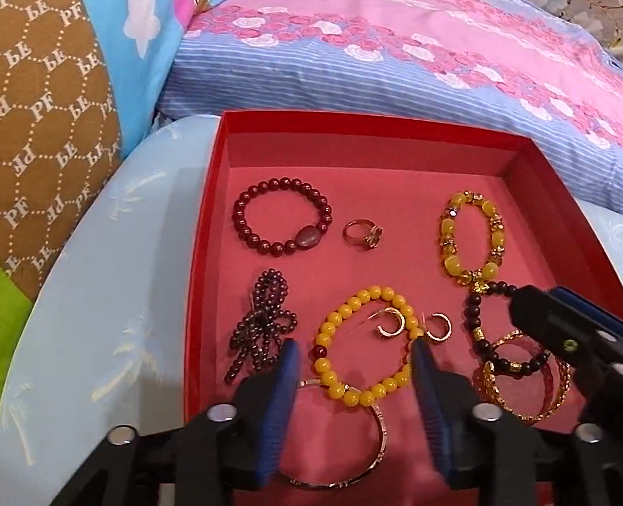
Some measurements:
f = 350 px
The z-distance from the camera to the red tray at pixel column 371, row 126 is 228 mm.
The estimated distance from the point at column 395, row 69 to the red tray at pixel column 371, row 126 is 116 mm.
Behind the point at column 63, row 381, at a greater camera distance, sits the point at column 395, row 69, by 146 mm.
